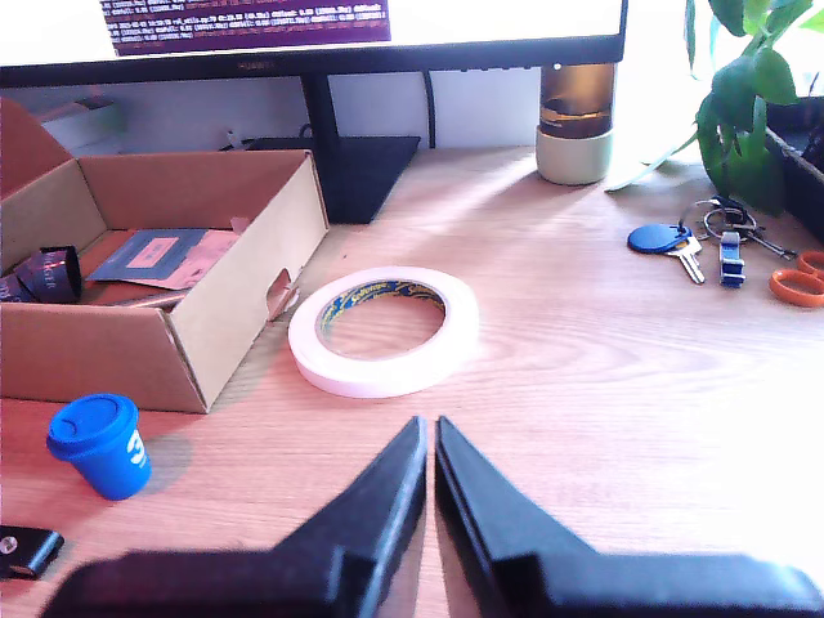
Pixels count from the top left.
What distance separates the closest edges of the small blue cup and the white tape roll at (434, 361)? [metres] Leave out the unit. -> 0.080
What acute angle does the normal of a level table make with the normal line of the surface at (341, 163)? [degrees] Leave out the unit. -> 1
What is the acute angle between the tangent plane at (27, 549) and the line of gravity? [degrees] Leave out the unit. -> 86
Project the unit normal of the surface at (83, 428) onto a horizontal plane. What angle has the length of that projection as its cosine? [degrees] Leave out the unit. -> 89
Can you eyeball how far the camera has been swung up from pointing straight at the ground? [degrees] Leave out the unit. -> 55
